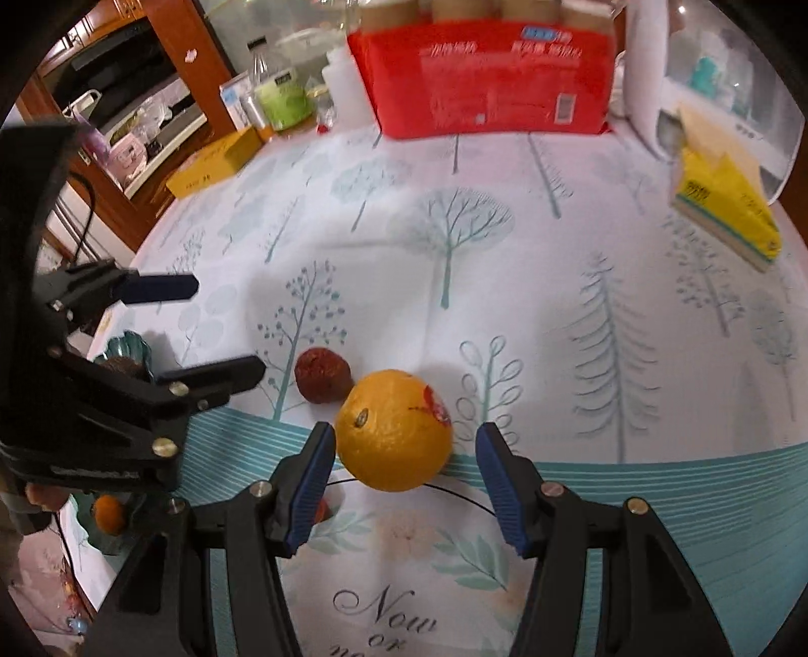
Prompt: Jaw opening for the yellow fruit located at [394, 425]?
Response: 0.050 meters

Prompt: distance from camera to the yellow fruit located at [394, 425]?
Response: 0.116 meters

